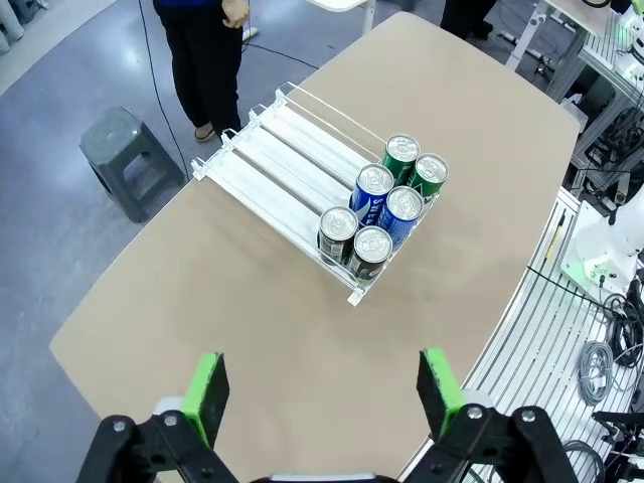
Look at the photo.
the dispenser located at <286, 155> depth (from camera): 0.661 m.
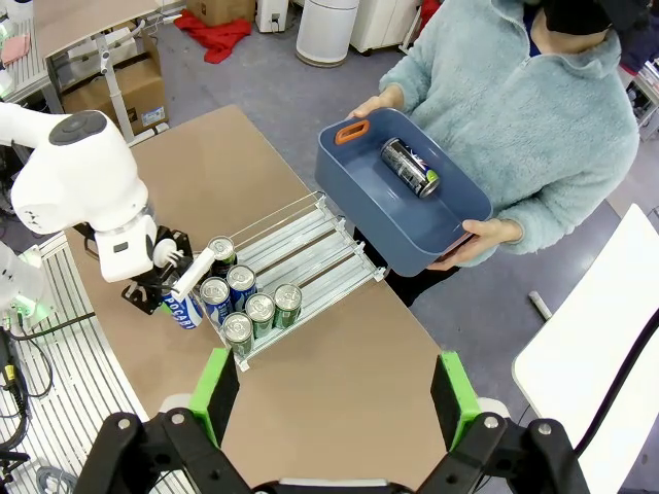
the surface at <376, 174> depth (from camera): 0.716 m.
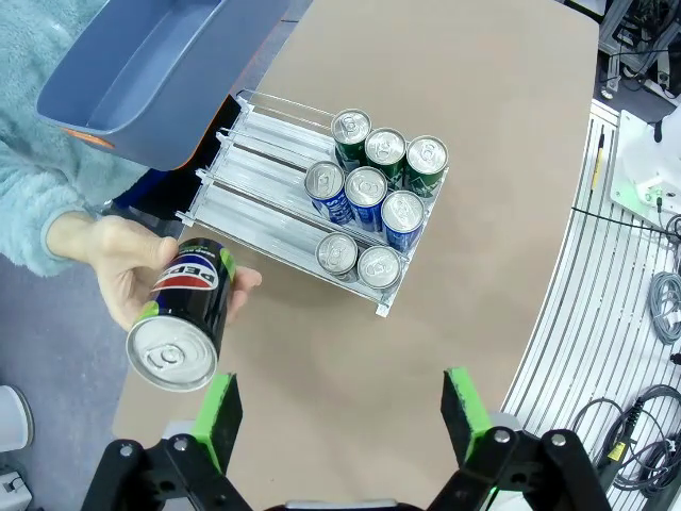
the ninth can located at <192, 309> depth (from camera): 0.192 m.
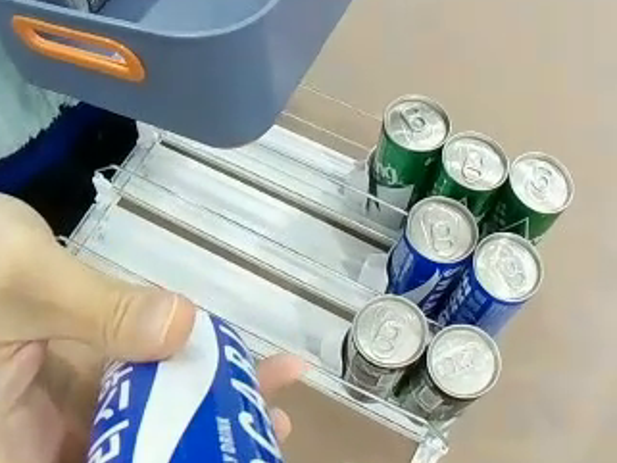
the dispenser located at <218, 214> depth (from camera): 0.629 m.
